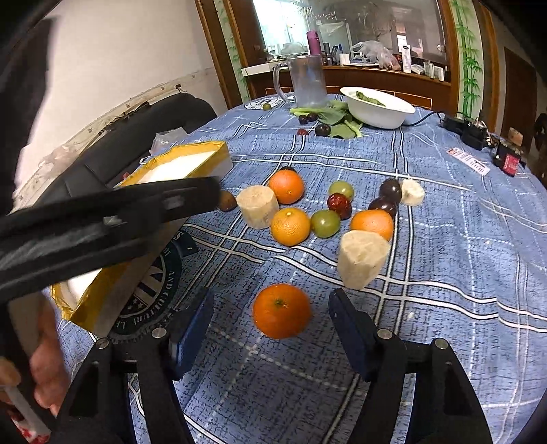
1. Ranking the foam tray located at (191, 161) and the worktop located at (444, 273) by distance from the camera, which comes out farther?
The foam tray is further.
2. From this vantage point, how far off is the spot at (254, 222) (cm)?
I'd say 19.2 centimetres.
3. Measure the foam tray located at (191, 161) to the worktop located at (444, 273), straight line. Report lengths in cm.
Roughly 36.8 centimetres in a straight line.
4. Can you tell me whether the spot at (145, 126) or the spot at (395, 245) is closer to the camera?
The spot at (395, 245) is nearer.
5. Tell me the distance from the viewpoint to the spot at (398, 234). Report lengths in cm.
Its depth is about 16.1 centimetres.
6. What distance is the spot at (193, 161) from the camera at (cm)?
Depth: 31.8 centimetres.
